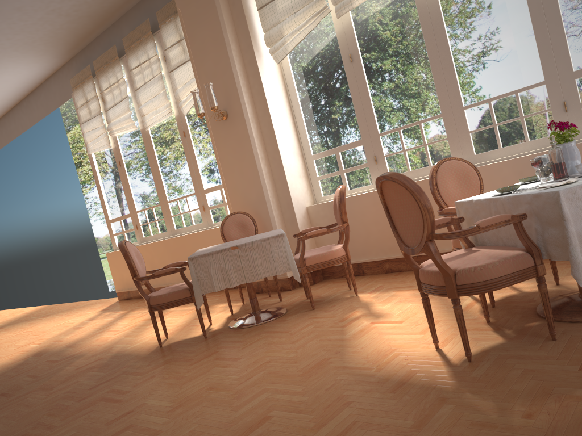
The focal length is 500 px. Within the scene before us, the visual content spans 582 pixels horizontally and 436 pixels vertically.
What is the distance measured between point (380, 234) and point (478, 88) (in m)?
1.54

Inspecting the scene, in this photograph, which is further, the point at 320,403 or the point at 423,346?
the point at 423,346

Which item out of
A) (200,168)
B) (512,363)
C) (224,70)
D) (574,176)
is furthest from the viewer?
(200,168)

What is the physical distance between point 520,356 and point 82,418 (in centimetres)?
235

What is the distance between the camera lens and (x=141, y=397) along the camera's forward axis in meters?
2.98

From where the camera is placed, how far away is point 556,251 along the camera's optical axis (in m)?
2.20

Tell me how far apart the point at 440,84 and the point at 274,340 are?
2565 mm

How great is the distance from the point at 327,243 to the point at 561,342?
311 centimetres

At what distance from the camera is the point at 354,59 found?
15.7ft

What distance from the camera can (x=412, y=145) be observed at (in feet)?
15.0

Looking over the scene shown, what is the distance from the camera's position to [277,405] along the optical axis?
2.36 meters

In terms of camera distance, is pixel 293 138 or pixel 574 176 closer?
pixel 574 176

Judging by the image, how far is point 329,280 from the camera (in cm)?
523

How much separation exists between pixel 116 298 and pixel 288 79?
5.23 metres

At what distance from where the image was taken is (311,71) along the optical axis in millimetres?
5124

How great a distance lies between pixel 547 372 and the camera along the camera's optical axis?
201 cm

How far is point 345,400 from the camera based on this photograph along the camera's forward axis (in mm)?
2218

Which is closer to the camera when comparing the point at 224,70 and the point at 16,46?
the point at 224,70

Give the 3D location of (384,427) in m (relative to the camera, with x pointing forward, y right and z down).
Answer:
(1.90, 0.35, 0.77)

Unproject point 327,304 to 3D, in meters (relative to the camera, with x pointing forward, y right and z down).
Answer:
(4.17, 0.30, 0.67)

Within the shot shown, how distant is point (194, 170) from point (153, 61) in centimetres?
153

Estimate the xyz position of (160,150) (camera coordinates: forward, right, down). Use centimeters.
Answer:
(699, -181, -103)

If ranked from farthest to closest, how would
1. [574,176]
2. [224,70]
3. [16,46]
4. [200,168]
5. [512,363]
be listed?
[16,46] → [200,168] → [224,70] → [574,176] → [512,363]
